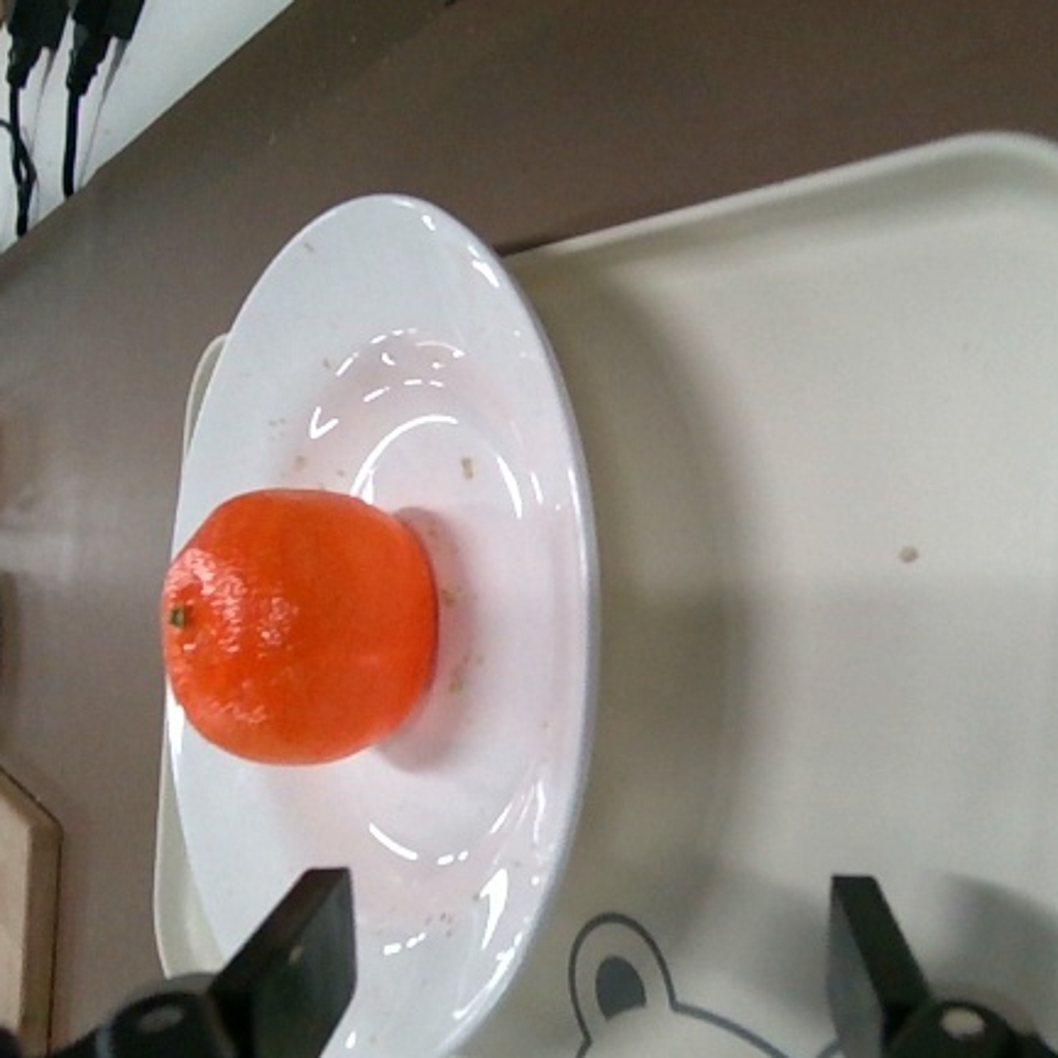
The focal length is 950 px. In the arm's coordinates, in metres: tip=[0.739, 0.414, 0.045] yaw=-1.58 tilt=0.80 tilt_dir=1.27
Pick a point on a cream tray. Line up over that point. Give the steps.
Cream tray: pixel (900, 461)
Spot straight below the gripper: (728, 872)
Error right in the image ≈ 0.041 m
Error up in the image ≈ 0.077 m
Image right, in the arm's axes = (cos(yaw), sin(yaw)) = (cos(-1.58), sin(-1.58)) = (-0.009, -1.000)
Image up, in the arm's axes = (-sin(yaw), cos(yaw)) = (1.000, -0.009)
Move = error right × image right + error up × image up = 0.041 × (-0.009, -1.000) + 0.077 × (1.000, -0.009) = (0.077, -0.042) m
Target = tip + move = (0.739, 0.414) + (0.077, -0.042) = (0.816, 0.372) m
Distance to move = √(0.077² + (-0.042)²) = 0.088 m
Lined up already (within 0.02 m)? 0.088 ≥ 0.02, so no
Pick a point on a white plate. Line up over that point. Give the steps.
White plate: pixel (397, 385)
Spot straight below the gripper: (728, 872)
Error right in the image ≈ -0.106 m
Error up in the image ≈ 0.119 m
Image right, in the arm's axes = (cos(yaw), sin(yaw)) = (cos(-1.58), sin(-1.58)) = (-0.009, -1.000)
Image up, in the arm's axes = (-sin(yaw), cos(yaw)) = (1.000, -0.009)
Move = error right × image right + error up × image up = -0.106 × (-0.009, -1.000) + 0.119 × (1.000, -0.009) = (0.120, 0.105) m
Target = tip + move = (0.739, 0.414) + (0.120, 0.105) = (0.859, 0.519) m
Distance to move = √(0.120² + 0.105²) = 0.159 m
Lined up already (within 0.02 m)? 0.159 ≥ 0.02, so no
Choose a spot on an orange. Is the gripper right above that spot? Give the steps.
Orange: pixel (300, 625)
Spot straight below the gripper: (728, 872)
Error right in the image ≈ -0.093 m
Error up in the image ≈ 0.052 m
Image right, in the arm's axes = (cos(yaw), sin(yaw)) = (cos(-1.58), sin(-1.58)) = (-0.009, -1.000)
Image up, in the arm's axes = (-sin(yaw), cos(yaw)) = (1.000, -0.009)
Move = error right × image right + error up × image up = -0.093 × (-0.009, -1.000) + 0.052 × (1.000, -0.009) = (0.053, 0.093) m
Target = tip + move = (0.739, 0.414) + (0.053, 0.093) = (0.792, 0.507) m
Distance to move = √(0.053² + 0.093²) = 0.107 m
Lined up (within 0.02 m)? 0.107 ≥ 0.02, so no
